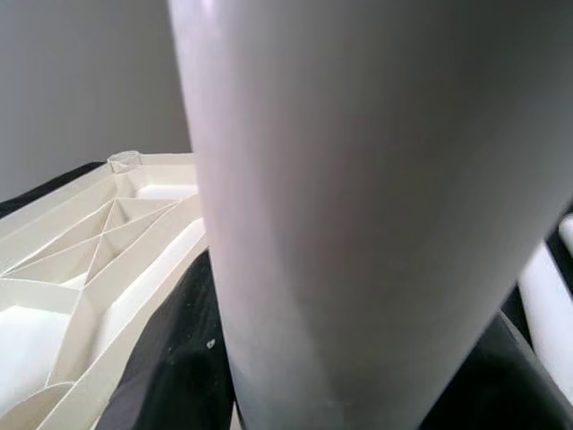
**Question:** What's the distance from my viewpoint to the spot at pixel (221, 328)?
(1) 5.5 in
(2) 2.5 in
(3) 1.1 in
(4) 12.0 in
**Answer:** (2)

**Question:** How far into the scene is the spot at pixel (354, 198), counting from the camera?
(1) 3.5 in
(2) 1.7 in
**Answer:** (2)

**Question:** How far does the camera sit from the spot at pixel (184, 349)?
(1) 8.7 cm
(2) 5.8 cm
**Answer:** (2)

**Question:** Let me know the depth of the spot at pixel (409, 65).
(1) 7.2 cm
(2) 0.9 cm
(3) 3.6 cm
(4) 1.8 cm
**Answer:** (3)

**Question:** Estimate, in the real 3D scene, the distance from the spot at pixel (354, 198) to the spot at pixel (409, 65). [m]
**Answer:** 0.015 m.

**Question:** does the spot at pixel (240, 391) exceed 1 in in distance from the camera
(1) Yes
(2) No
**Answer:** (1)

